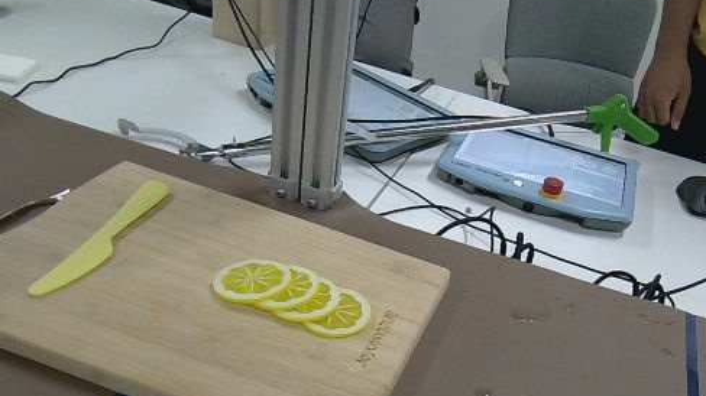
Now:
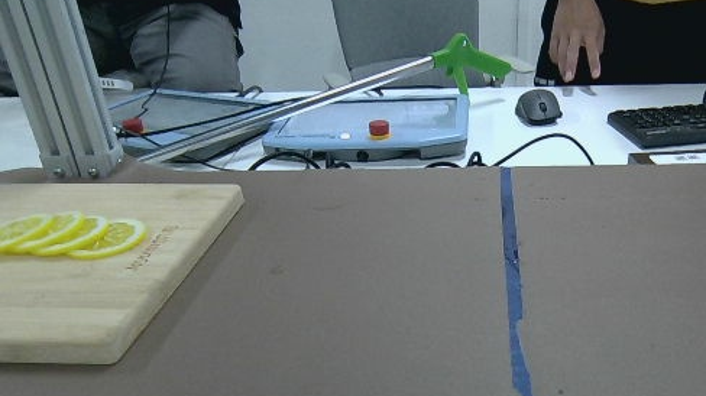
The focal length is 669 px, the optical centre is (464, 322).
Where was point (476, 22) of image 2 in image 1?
[643, 46]
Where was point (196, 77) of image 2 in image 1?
[373, 46]
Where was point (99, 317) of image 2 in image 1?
out of view
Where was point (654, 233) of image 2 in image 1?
out of view
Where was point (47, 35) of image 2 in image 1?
[320, 79]
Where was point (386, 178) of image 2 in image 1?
[579, 293]
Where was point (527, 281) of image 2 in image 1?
out of view
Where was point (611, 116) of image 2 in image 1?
out of view
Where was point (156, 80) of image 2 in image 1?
hidden
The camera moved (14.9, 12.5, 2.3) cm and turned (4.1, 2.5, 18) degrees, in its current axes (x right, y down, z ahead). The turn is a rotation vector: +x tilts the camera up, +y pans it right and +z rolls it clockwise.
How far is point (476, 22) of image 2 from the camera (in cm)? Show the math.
Match in image 1: (643, 46)
Lens distortion: small
Corrected for the turn = (643, 46) rotated by (-4.1, -2.5, -18) degrees = (525, 66)
Parallax in x = 525 − 476 = 49 px
Pixels from centre = 525 − 464 = 61 px
Depth = (focal length × move right − pixels from centre × move ahead) / parallax = (669 × 14.9 − 61 × 2.3) / 49 = (9968.1 − 140.3) / 49 = 9827.8 / 49 = 200.6 cm
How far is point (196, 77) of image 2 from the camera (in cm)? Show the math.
Match in image 1: (373, 46)
Lens distortion: small
Corrected for the turn = (373, 46) rotated by (-4.1, -2.5, -18) degrees = (274, 142)
Parallax in x = 274 − 196 = 78 px
Pixels from centre = 274 − 464 = -190 px
Depth = (focal length × move right − pixels from centre × move ahead) / parallax = (669 × 14.9 − (-190) × 2.3) / 78 = (9968.1 − (-437)) / 78 = 10405.1 / 78 = 133.4 cm
